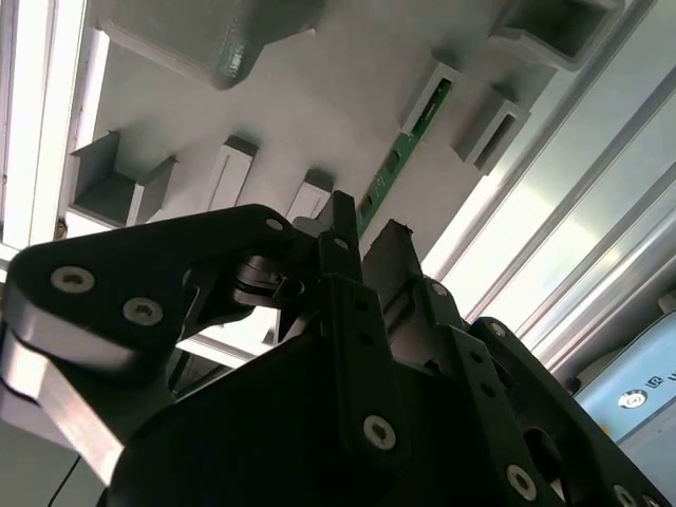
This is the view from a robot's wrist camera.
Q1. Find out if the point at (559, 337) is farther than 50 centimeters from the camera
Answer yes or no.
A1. No.

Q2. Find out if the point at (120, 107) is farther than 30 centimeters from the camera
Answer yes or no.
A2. No.

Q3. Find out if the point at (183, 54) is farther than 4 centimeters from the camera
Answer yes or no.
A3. Yes.

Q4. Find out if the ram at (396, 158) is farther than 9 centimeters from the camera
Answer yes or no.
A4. Yes.

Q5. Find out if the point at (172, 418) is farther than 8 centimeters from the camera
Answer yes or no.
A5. No.

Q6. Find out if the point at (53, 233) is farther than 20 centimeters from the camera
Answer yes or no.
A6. Yes.

